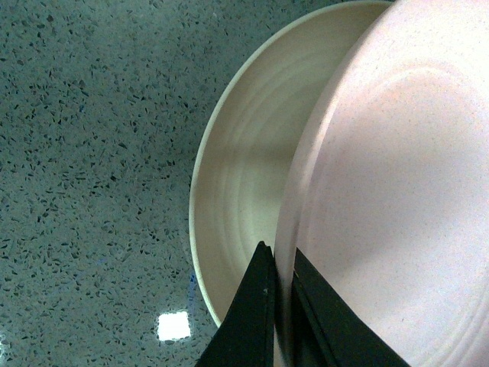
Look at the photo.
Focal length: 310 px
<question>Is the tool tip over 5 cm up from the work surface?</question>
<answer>yes</answer>
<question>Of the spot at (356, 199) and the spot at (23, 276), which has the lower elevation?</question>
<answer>It's the spot at (23, 276).</answer>
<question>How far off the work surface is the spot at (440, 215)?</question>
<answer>Its height is 5.5 cm.</answer>
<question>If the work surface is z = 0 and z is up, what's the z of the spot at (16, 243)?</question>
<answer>Its height is 0.0 cm.</answer>
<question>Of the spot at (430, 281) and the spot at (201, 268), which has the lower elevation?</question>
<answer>It's the spot at (201, 268).</answer>
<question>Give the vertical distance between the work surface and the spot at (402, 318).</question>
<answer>It's 5.4 cm up.</answer>
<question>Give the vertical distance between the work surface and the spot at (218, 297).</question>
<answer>It's 2.4 cm up.</answer>
